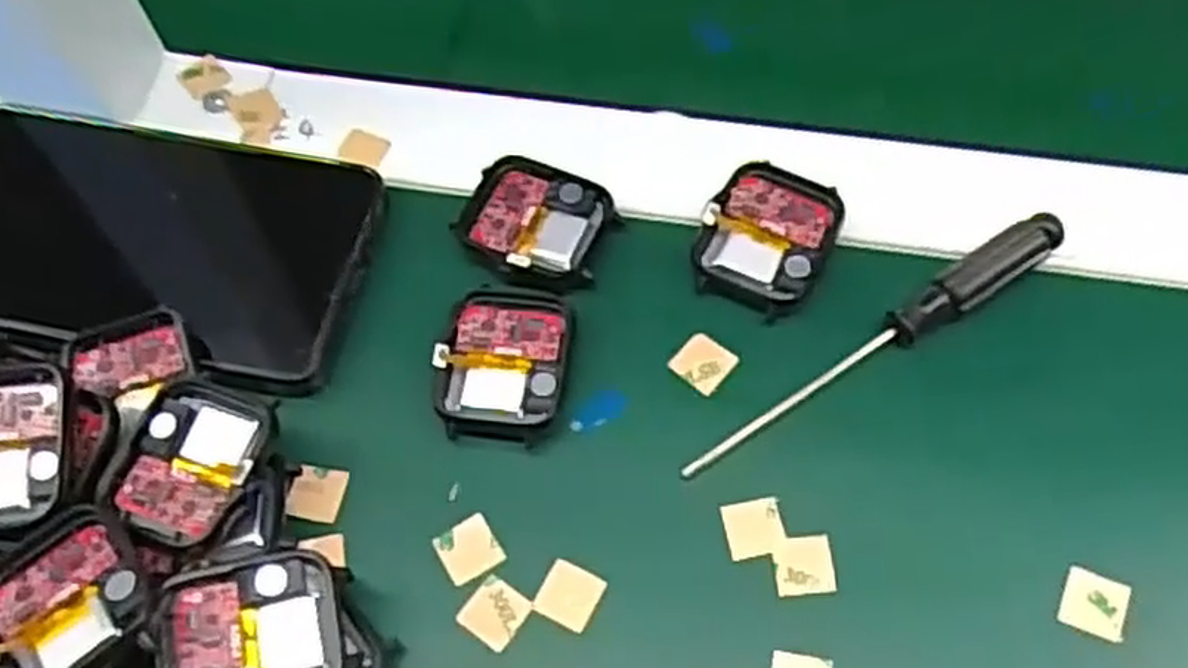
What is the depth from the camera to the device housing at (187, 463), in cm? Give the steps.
Opposite edges: (237, 390), (141, 534)
Actual size parallel to the image plane ≈ 4.5 cm
Size in the image = √((237 − 141)² + (534 − 390)²) = 173 px
Focal length ≈ 1070 px
Depth = focal length × actual size ÷ size in the image = 1070 × 4.5 ÷ 173 = 27.8 cm
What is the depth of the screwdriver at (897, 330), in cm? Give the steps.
Opposite edges: (680, 475), (1062, 221)
Actual size parallel to the image plane ≈ 13.1 cm
Size in the image = √((1062 − 680)² + (475 − 221)²) = 459 px
Depth = focal length × actual size ÷ size in the image = 1070 × 13.1 ÷ 459 = 30.5 cm
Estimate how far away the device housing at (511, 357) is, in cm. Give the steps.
Opposite edges: (502, 287), (502, 439)
Actual size parallel to the image plane ≈ 4.4 cm
Size in the image = 439 − 287 = 152 px
Depth = focal length × actual size ÷ size in the image = 1070 × 4.4 ÷ 152 = 31.0 cm
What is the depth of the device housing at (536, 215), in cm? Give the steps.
Opposite edges: (459, 215), (592, 279)
Actual size parallel to the image plane ≈ 4.6 cm
Size in the image = √((592 − 459)² + (279 − 215)²) = 148 px
Depth = focal length × actual size ÷ size in the image = 1070 × 4.6 ÷ 148 = 33.3 cm
